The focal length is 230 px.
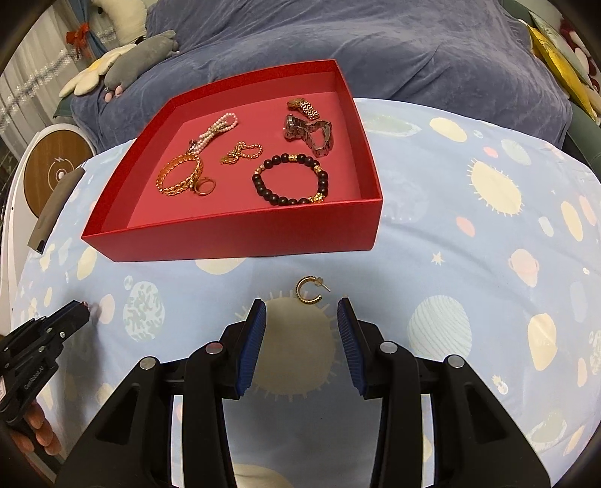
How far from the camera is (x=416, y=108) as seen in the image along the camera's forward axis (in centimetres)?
22.3

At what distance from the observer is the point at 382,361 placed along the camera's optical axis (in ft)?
0.231

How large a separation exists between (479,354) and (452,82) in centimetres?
72.2

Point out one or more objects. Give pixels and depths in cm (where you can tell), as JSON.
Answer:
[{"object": "dark bead bracelet", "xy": [291, 184]}, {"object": "watch", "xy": [312, 131], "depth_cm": 21.5}, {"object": "gold chain", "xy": [240, 152]}, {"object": "red box", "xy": [233, 240], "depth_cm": 13.5}, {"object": "pearl string", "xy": [220, 128]}, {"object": "ring", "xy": [205, 186]}]

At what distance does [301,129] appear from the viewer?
204 millimetres

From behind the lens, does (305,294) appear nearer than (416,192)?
Yes

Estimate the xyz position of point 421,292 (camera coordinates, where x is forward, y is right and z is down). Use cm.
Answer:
(12.7, 7.4, 3.0)

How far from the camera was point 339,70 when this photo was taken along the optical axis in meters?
0.194

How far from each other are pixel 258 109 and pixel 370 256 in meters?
0.238

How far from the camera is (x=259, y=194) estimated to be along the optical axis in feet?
0.593

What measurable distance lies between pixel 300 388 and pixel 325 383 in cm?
1.5

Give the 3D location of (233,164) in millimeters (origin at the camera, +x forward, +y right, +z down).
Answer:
(210, -66, -77)

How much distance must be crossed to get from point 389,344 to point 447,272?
0.084 meters

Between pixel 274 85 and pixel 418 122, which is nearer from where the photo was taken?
pixel 418 122

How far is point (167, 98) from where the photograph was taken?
0.612 m

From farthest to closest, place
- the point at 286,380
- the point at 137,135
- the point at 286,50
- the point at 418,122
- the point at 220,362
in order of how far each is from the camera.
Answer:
1. the point at 137,135
2. the point at 286,50
3. the point at 418,122
4. the point at 286,380
5. the point at 220,362

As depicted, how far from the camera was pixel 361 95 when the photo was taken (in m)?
0.549

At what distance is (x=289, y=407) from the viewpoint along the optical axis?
0.107 meters
